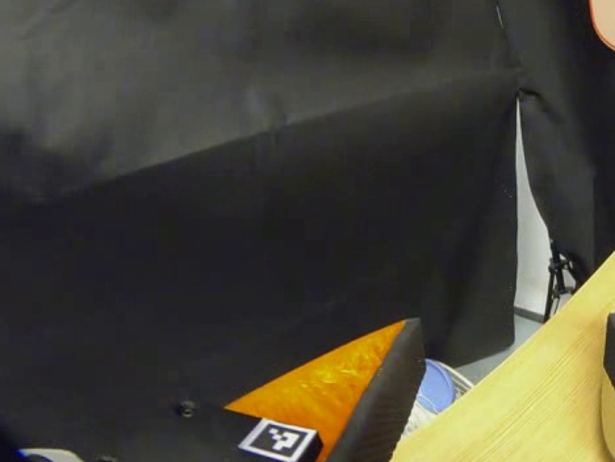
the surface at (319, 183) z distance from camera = 70 centimetres
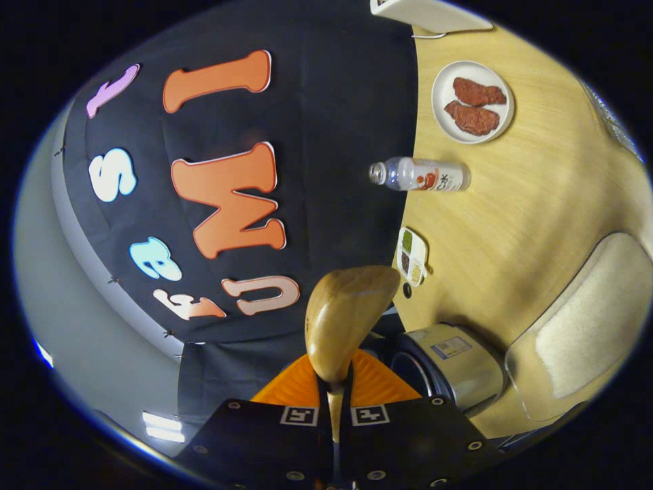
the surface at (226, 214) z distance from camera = 59 centimetres
